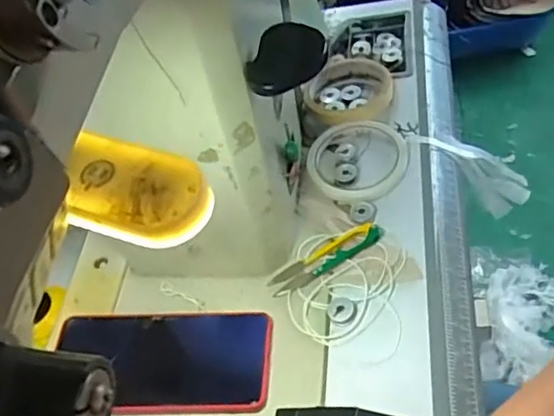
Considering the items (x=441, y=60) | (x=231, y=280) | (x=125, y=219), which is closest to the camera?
(x=125, y=219)

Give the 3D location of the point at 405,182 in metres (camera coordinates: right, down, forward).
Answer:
(0.120, -0.024, 0.541)

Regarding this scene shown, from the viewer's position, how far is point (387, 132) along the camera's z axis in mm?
575

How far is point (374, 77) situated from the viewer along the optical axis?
0.621m

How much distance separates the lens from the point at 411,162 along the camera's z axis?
0.552 metres

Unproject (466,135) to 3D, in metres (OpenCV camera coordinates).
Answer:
(0.478, -0.185, 1.458)

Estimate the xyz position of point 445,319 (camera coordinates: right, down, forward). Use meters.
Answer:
(0.134, 0.089, 0.454)

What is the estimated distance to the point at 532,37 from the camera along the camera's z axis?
1.517 meters

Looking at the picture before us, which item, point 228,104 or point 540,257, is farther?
point 540,257

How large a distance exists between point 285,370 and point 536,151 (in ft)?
4.074

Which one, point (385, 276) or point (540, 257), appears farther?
point (540, 257)

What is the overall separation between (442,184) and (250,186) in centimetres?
20.7

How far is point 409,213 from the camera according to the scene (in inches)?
20.34

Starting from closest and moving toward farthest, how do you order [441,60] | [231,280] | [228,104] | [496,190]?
[228,104] → [231,280] → [496,190] → [441,60]

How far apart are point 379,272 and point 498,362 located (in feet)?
2.454

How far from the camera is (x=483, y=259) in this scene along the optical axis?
50.55 inches

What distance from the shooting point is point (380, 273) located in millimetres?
481

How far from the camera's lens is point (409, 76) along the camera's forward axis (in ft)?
2.042

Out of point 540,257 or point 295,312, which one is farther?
point 540,257

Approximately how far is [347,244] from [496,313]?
0.805 m

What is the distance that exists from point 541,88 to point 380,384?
4.590ft

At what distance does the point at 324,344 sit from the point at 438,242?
0.133m

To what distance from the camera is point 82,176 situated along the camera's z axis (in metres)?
0.221
